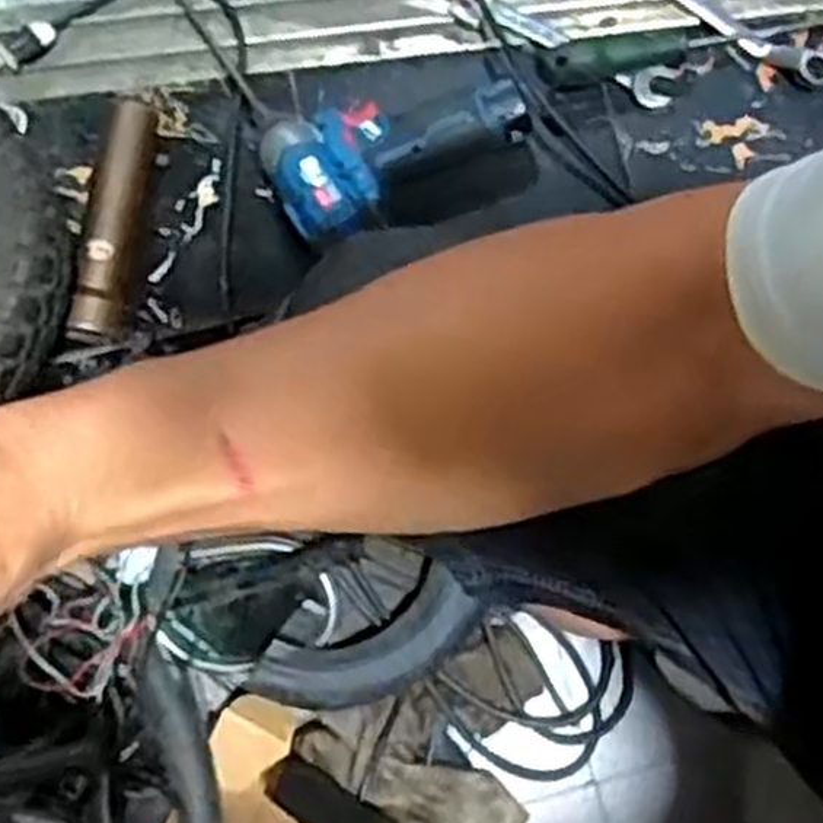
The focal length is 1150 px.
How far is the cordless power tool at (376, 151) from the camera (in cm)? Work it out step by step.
Edge pixels: (272, 197), (521, 90)
Actual size across the view ~ 19.4 cm
Size in pixels = sqrt((521 - 272)**2 + (197 - 90)**2) = 271 px
Distance from the camera = focal length * actual size / size in pixels = 1150 * 19.4 / 271 = 82.3 cm
